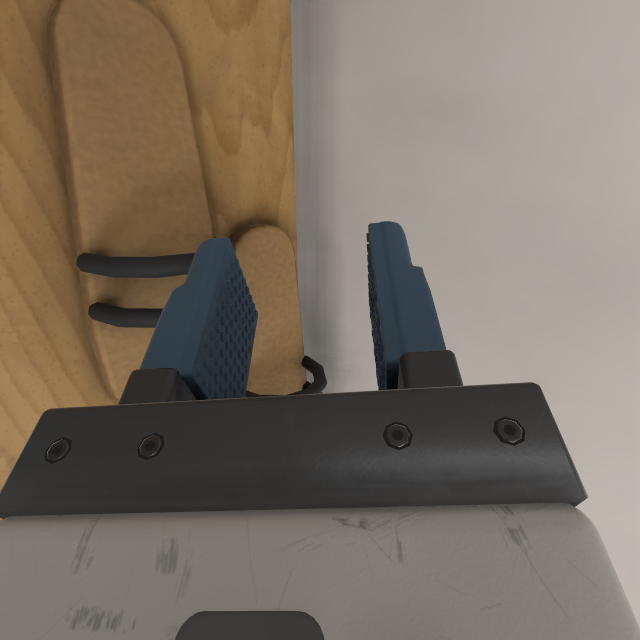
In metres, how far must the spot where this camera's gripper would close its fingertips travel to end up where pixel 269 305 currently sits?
0.20

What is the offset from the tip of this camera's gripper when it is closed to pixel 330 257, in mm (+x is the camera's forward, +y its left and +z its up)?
(241, -15, 47)

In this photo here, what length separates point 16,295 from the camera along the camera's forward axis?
0.697 ft

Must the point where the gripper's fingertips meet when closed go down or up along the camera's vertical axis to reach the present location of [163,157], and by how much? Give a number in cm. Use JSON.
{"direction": "up", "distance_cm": 8.6}

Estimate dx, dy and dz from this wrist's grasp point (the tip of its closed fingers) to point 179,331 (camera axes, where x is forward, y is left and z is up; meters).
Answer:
(-0.038, 0.030, -0.019)

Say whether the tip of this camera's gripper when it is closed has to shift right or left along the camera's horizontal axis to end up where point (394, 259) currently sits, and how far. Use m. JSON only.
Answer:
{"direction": "right", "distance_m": 0.025}

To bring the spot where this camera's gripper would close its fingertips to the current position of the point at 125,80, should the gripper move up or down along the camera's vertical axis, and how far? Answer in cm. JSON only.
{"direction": "up", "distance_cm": 11.9}

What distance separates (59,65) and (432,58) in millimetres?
228

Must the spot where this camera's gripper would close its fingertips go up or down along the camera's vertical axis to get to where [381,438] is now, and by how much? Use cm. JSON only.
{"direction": "down", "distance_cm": 3.6}

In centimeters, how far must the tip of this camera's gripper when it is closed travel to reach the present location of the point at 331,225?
24.2

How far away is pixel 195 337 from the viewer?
0.300 feet

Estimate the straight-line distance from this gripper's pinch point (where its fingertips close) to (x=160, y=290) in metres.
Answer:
0.16

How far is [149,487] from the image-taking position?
61 millimetres

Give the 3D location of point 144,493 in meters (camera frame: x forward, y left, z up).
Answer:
(0.061, 0.029, -0.028)

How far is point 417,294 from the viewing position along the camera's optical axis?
0.09 m

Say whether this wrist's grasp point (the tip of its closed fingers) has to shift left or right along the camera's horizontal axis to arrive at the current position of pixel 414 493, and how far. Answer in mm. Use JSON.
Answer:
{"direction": "right", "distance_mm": 19}

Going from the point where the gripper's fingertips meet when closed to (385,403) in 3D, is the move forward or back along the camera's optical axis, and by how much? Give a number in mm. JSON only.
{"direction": "back", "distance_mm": 65}

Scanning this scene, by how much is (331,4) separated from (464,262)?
9.22 inches

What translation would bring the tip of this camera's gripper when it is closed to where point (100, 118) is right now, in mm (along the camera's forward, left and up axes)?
(75, 116, 95)

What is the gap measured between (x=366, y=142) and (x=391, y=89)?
4.2cm
